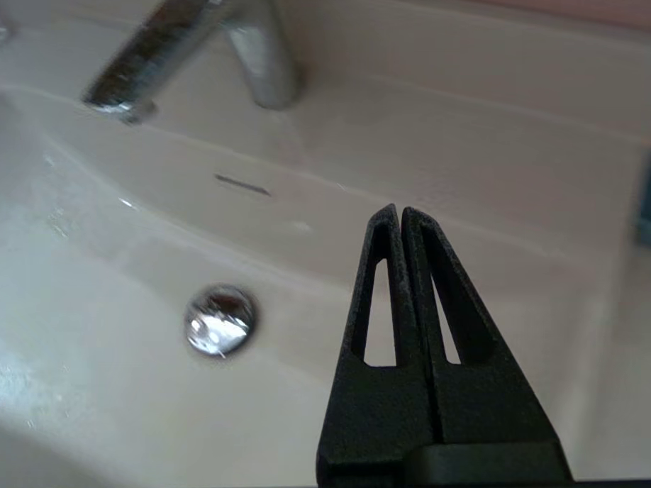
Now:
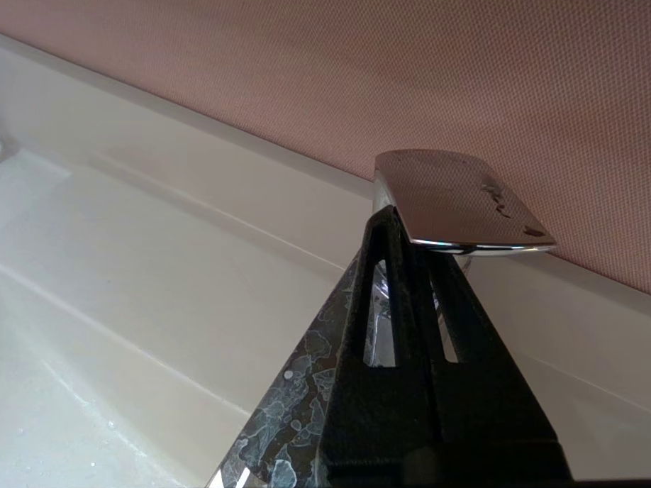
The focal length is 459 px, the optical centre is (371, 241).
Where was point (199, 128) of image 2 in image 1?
out of view
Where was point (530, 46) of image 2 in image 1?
out of view
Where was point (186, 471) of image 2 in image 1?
[168, 208]
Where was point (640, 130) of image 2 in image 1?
out of view
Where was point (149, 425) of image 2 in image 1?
[139, 183]
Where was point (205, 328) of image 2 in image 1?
[155, 98]
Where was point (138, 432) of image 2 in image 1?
[135, 193]
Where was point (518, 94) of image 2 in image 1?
out of view
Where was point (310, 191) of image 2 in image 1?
out of view
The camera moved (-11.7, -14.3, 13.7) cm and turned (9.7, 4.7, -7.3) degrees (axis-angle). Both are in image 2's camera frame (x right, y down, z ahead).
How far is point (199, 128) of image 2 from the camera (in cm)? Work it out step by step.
Same point in image 1: out of view, so can't triangulate
Depth by eye ≈ 28.1 cm
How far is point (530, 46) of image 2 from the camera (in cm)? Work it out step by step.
Same point in image 1: out of view, so can't triangulate
Depth by eye ≈ 16.6 cm
